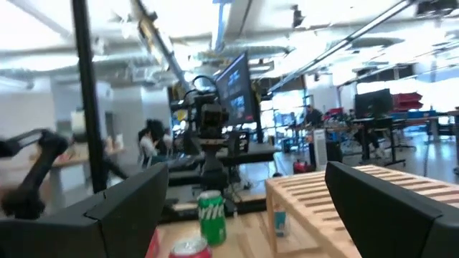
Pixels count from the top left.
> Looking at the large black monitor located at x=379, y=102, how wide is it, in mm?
345 mm
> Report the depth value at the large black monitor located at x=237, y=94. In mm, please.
1377 mm
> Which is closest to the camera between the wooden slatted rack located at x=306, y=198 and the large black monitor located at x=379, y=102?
the wooden slatted rack
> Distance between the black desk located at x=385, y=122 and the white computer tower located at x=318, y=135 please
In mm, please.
1510 mm
